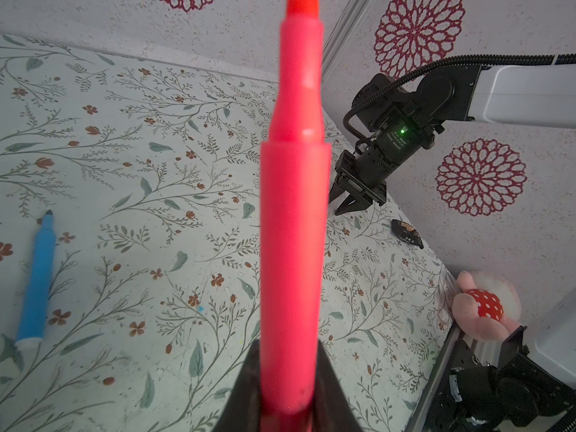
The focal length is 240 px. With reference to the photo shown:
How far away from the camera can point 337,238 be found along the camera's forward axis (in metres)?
0.46

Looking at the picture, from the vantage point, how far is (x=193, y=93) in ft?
1.57

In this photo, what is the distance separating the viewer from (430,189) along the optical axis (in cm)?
64.7

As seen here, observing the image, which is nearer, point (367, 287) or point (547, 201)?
point (367, 287)

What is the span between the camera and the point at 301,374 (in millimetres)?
63

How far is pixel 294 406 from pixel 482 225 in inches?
27.58

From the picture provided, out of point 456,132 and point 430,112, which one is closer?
point 430,112

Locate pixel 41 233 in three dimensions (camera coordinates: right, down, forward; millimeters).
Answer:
(-236, 15, 231)

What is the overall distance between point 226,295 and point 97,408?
0.14 m

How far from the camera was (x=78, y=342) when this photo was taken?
21.4cm

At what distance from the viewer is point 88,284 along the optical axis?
0.783 feet

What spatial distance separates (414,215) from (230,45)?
63.8cm

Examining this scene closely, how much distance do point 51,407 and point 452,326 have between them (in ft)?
2.00

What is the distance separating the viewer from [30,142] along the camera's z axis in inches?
11.04

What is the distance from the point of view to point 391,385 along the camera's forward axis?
349 millimetres

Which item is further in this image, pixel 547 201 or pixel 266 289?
pixel 547 201

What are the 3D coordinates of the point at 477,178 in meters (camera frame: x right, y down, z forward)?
(0.450, -0.084, 0.572)
